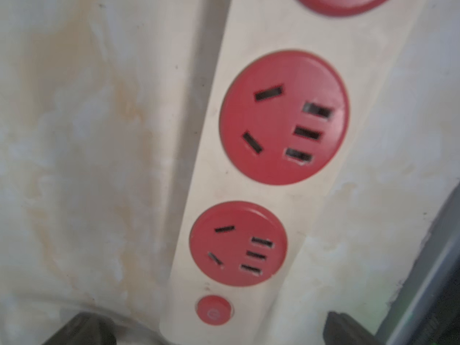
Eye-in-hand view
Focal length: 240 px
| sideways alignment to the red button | right: 0.2 inches |
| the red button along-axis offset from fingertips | 0.3 inches |
